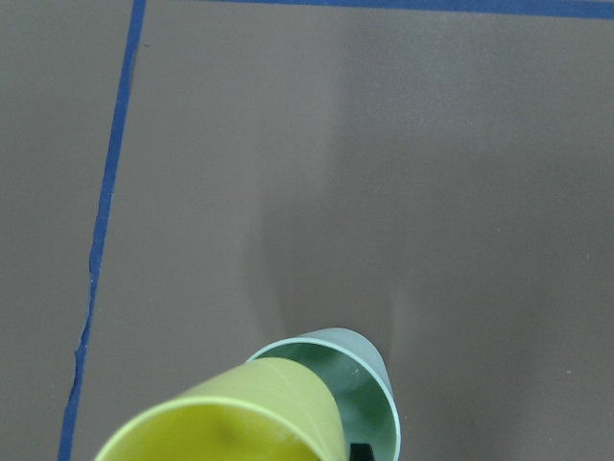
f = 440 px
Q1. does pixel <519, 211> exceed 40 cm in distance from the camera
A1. No.

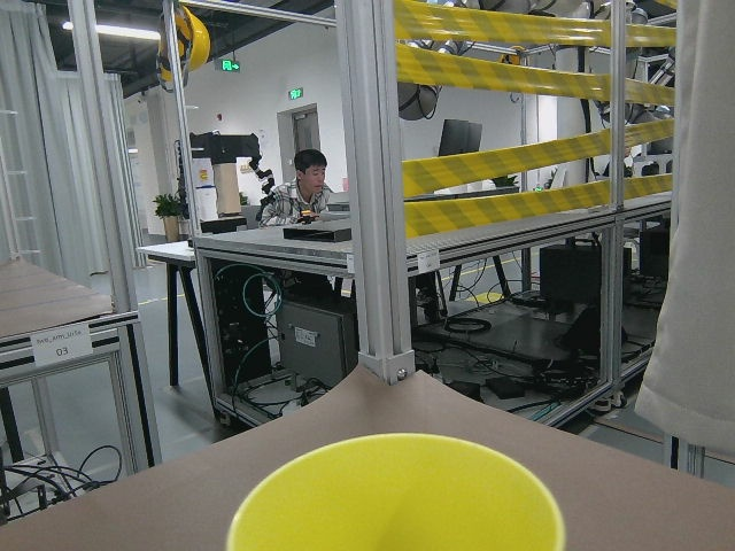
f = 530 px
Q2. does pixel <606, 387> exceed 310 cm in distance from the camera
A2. No.

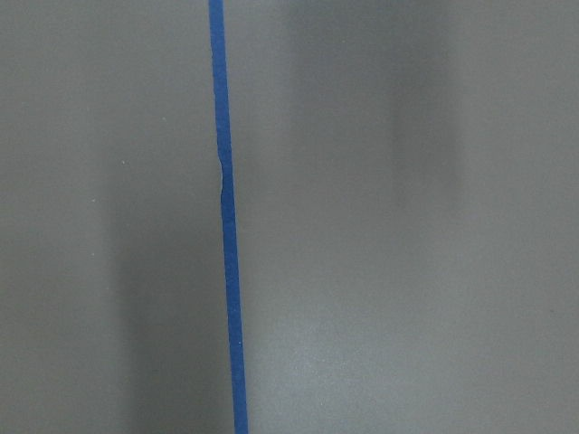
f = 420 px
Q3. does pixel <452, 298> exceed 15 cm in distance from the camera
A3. Yes.

